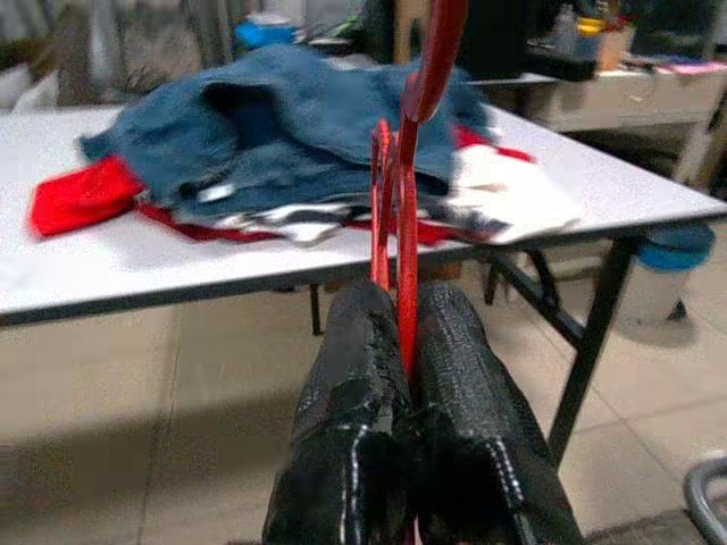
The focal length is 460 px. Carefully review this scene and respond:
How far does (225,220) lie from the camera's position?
389 millimetres

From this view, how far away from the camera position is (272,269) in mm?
360

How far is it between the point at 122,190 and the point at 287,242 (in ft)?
0.59

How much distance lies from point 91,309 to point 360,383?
33.1 centimetres

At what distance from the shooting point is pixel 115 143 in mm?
439

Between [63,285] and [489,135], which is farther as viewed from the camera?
[489,135]

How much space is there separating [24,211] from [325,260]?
320mm

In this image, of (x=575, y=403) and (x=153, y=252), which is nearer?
(x=153, y=252)

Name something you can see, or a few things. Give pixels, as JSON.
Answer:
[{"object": "red hanger", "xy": [400, 217]}]

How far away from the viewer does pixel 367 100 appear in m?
0.45

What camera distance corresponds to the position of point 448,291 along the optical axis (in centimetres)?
8.2

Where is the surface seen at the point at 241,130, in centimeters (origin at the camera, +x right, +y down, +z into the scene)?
(-11.2, -12.7, 42.4)

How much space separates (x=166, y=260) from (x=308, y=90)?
0.664ft

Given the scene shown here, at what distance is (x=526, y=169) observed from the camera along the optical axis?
1.597ft

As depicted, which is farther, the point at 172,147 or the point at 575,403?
the point at 575,403

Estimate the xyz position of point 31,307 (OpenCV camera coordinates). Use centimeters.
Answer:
(-22.8, 2.6, 31.8)

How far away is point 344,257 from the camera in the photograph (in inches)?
14.80

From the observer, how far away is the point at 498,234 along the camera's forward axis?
1.328ft
